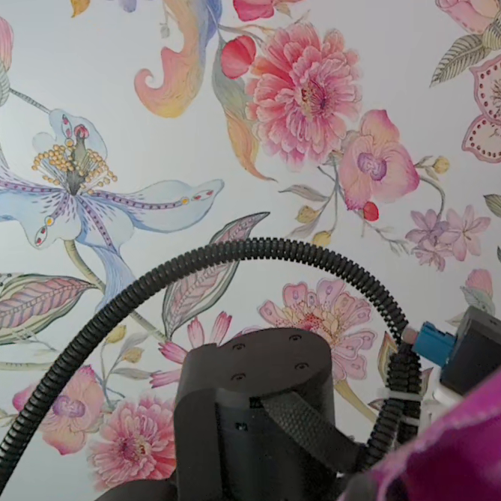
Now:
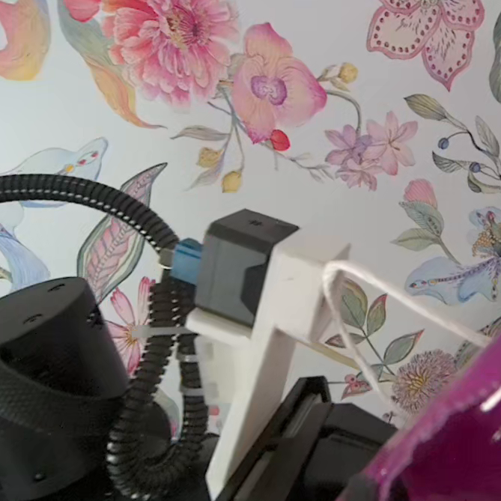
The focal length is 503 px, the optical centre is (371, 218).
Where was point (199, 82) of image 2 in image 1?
[315, 148]
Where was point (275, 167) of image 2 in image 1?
[362, 234]
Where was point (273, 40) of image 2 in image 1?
[385, 125]
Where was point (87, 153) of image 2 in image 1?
[204, 190]
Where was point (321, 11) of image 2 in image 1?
[431, 109]
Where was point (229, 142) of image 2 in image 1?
[327, 205]
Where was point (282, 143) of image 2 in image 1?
[372, 214]
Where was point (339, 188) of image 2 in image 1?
[412, 263]
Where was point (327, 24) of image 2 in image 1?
[433, 121]
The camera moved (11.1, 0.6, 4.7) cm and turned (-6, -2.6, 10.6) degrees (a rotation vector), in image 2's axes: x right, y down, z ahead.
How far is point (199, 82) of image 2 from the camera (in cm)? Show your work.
Match in image 1: (315, 148)
Lens distortion: small, but non-square pixels can throw off triangulation
Estimated depth ≈ 47.8 cm
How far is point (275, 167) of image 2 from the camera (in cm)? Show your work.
Match in image 1: (362, 234)
Lens distortion: small
With the camera's turn undone = (362, 234) rotated by (6, 2.6, -10.6) degrees = (383, 181)
Parallax in x = 383 − 275 = 108 px
Pixels from centre = 383 − 371 = 12 px
Depth = (focal length × move right − pixels from centre × move ahead) / parallax = (503 × 11.1 − 12 × 4.7) / 108 = (5583.3 − 56.4) / 108 = 5526.9 / 108 = 51.2 cm
